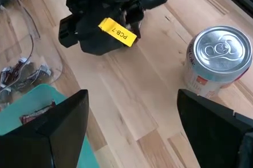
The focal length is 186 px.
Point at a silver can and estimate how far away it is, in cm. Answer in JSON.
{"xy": [217, 59], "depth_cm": 18.7}
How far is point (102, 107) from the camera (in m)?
0.332
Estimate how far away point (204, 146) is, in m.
0.079
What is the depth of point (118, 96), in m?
0.330
